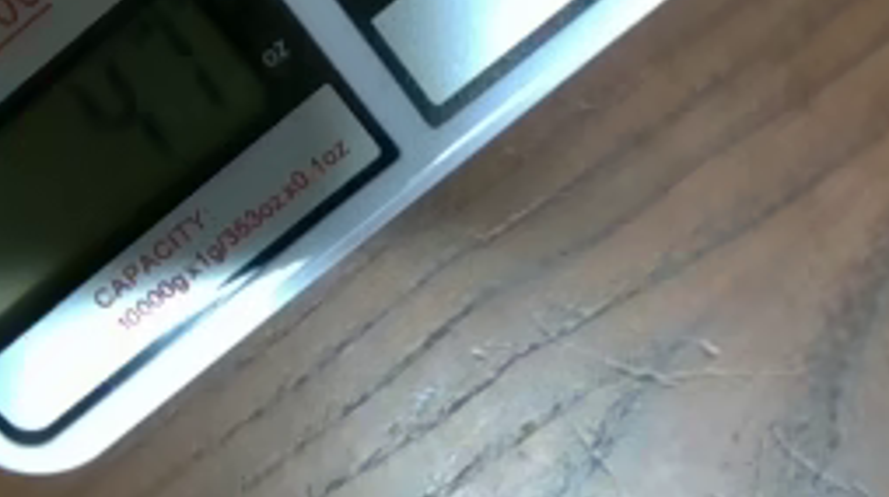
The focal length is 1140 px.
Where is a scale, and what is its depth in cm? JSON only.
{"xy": [61, 15], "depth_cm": 14.3}
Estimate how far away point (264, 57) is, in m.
0.15
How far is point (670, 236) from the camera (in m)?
0.18
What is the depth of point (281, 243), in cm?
15.7
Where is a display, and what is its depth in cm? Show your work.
Location: (138, 120)
Opposite edges: (28, 100), (132, 231)
Apparent size = √((132 − 28)² + (231 − 100)²) = 167 px
Actual size ≈ 2.1 cm
Depth = focal length × actual size / apparent size = 1140 × 2.1 / 167 = 14.3 cm
